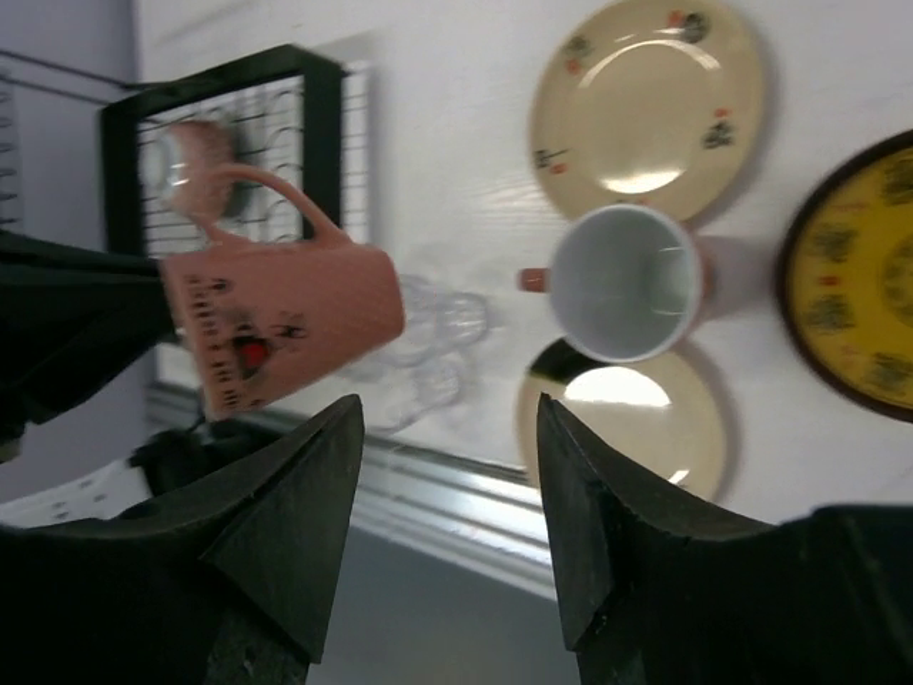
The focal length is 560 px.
Q1. what's the x/y/z offset of the pink mug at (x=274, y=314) from the fingertips in m? camera axes: x right, y down, z forward
A1. [-0.070, -0.028, 0.068]

